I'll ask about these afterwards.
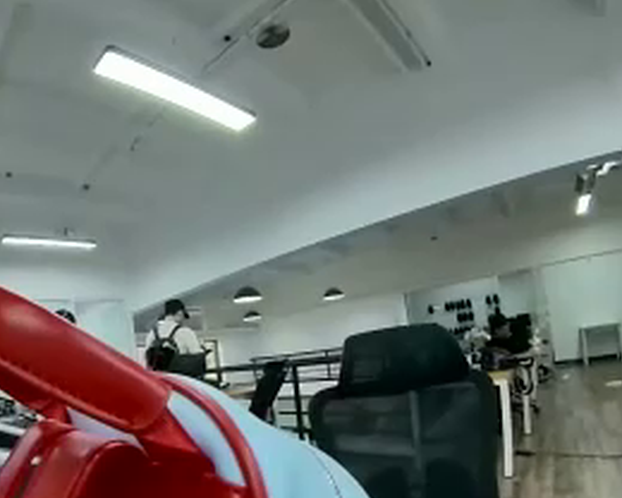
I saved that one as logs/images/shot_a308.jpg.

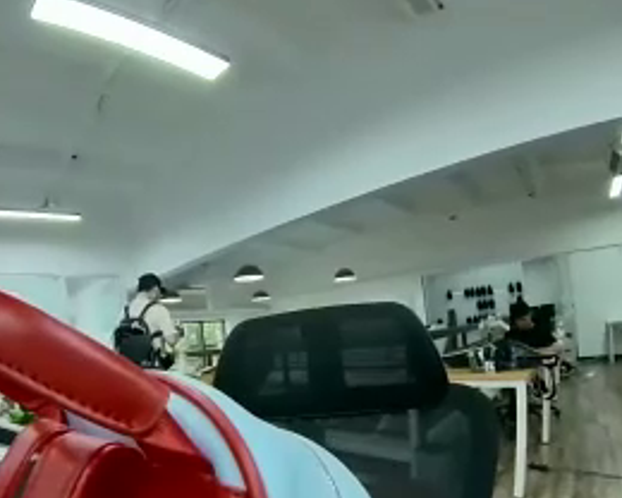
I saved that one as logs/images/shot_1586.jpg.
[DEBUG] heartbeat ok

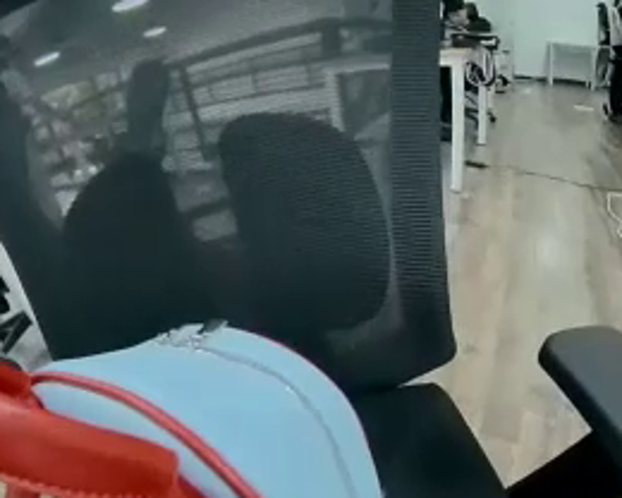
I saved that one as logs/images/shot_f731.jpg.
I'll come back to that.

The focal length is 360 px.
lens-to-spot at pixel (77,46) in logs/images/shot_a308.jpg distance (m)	2.49
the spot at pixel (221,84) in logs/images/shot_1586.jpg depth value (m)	3.50
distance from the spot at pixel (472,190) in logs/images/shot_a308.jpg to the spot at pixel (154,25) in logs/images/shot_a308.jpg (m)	2.80
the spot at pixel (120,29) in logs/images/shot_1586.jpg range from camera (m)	1.74
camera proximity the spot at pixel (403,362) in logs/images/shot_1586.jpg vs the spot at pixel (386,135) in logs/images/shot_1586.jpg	spot at pixel (403,362) in logs/images/shot_1586.jpg
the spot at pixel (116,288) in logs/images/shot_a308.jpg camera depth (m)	5.31
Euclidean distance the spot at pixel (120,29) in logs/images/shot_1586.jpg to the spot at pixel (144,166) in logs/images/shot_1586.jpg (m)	3.16
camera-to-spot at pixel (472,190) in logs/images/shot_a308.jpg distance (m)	2.97
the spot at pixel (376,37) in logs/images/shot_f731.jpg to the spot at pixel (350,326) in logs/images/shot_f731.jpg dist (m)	0.27
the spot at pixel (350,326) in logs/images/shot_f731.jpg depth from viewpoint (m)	0.37
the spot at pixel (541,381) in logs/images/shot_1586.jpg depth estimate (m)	2.25
